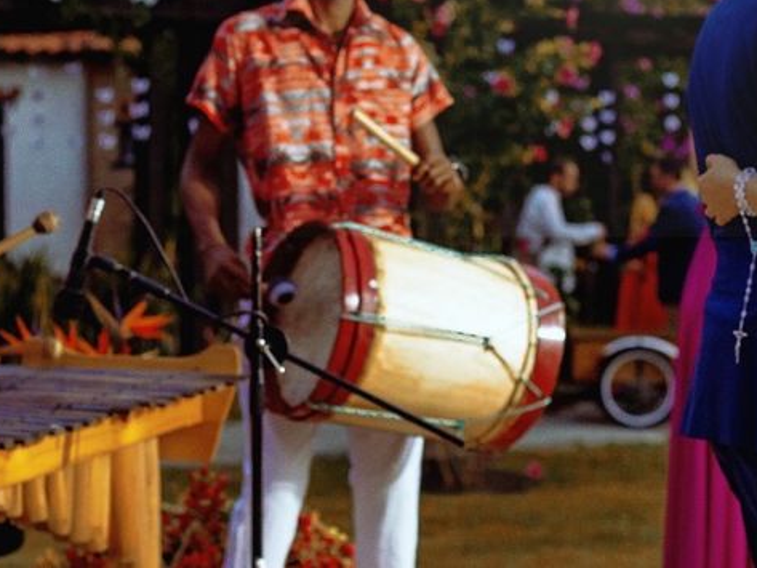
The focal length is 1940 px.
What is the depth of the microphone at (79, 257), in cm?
362.9
